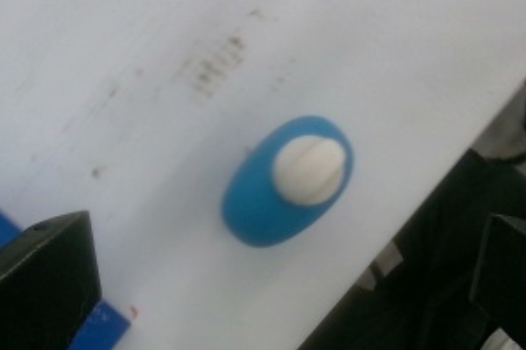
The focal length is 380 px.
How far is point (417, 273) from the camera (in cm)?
54.8
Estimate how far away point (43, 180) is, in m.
0.35
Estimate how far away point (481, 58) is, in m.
0.38
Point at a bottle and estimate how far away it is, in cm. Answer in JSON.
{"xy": [255, 206], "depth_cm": 20.3}
